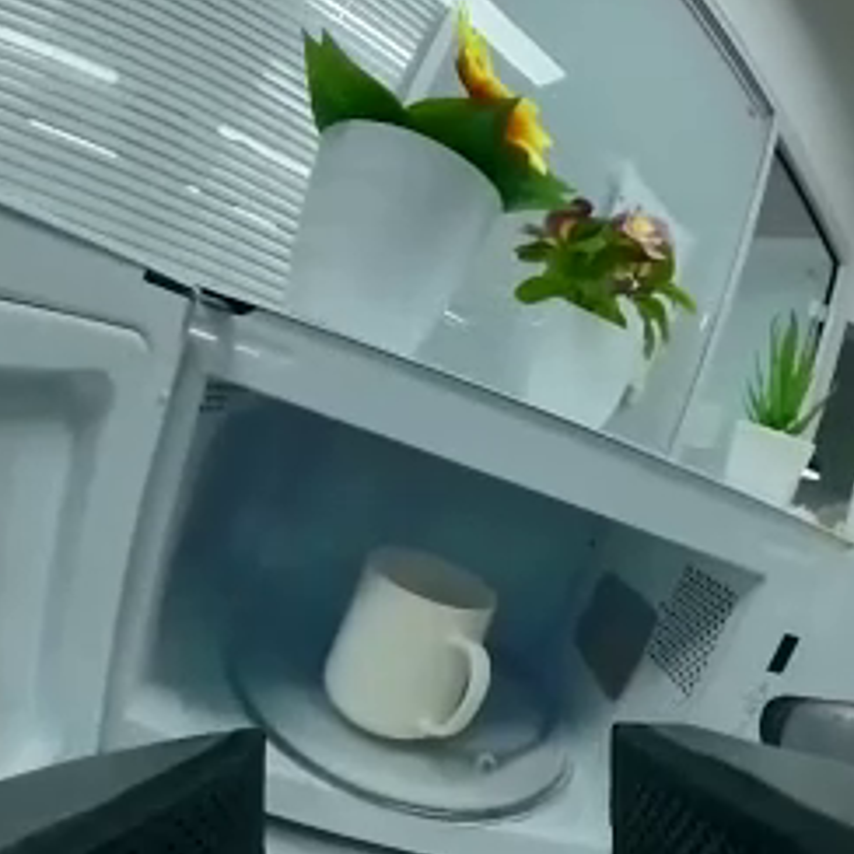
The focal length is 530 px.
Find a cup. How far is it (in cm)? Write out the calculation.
Pixel: (404, 649)
Opposite edges: (341, 624), (487, 673)
Size in the image = √((487 - 341)² + (673 - 624)²) = 154 px
Physical size ≈ 8.6 cm
Distance from the camera = focal length × physical size / size in the image = 530 × 8.6 / 154 = 29.6 cm
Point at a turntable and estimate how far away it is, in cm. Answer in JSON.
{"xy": [516, 782], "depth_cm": 28.8}
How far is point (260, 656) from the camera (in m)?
0.322
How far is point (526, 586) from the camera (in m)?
0.476
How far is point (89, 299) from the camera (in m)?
0.129
